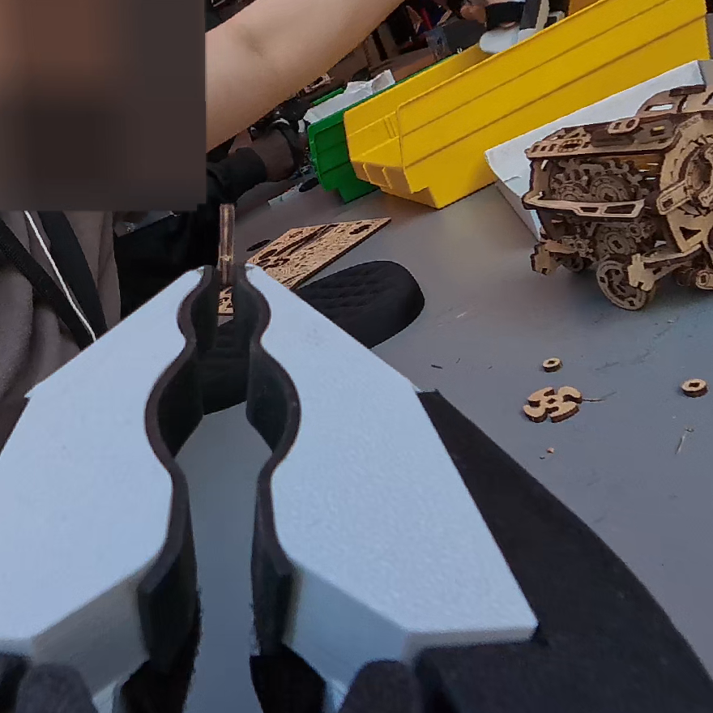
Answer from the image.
For this image, is the camera closer to the point at [710, 132] or not, when compared with the point at [70, 539]?
(A) No
(B) Yes
(A) No
Estimate how far from the lens the point at [634, 373] is.
(A) 0.289 metres
(B) 0.202 metres
(A) 0.289 metres
Depth reading at the point at [497, 520]?
(A) 0.131 metres
(B) 0.082 metres
(B) 0.082 metres
Which one is deeper in the image, the point at [385, 80] or the point at [678, 451]?
(A) the point at [678, 451]
(B) the point at [385, 80]
(B) the point at [385, 80]
Is the point at [6, 352] out past 0.12 metres from the camera?
(A) Yes
(B) No
(A) Yes
I'm wondering how far the point at [710, 132] is from the point at [6, 352].
(A) 0.443 metres
(B) 0.314 metres
(B) 0.314 metres
